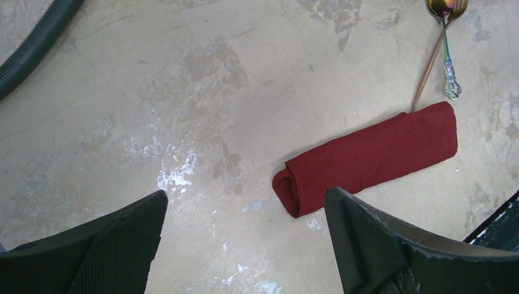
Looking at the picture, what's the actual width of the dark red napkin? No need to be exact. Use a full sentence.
The width of the dark red napkin is 3 inches.
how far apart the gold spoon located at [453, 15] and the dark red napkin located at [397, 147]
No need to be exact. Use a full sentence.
As the crow flies, the gold spoon located at [453, 15] to the dark red napkin located at [397, 147] is 9 inches.
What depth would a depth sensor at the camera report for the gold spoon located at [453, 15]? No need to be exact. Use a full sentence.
The camera sees the gold spoon located at [453, 15] at a depth of 16 inches.
